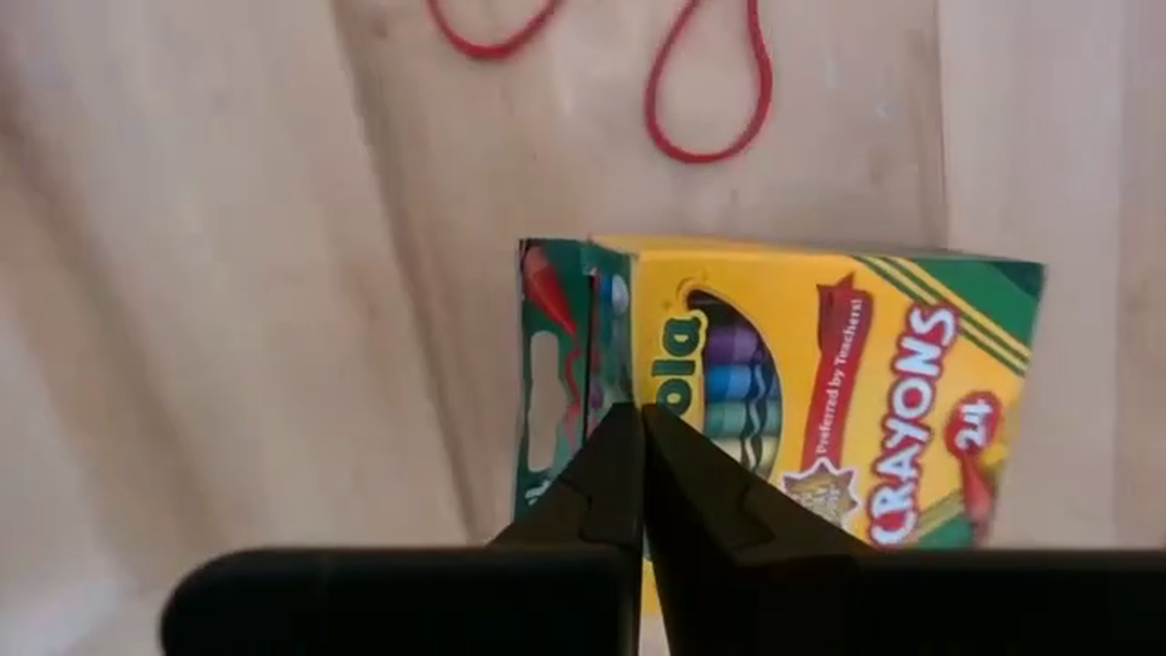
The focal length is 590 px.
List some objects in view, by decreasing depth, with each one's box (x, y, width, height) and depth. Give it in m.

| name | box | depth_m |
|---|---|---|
| red string | [643, 0, 129, 164] | 0.136 |
| red string | [428, 0, 135, 60] | 0.133 |
| yellow crayon box | [516, 237, 528, 311] | 0.118 |

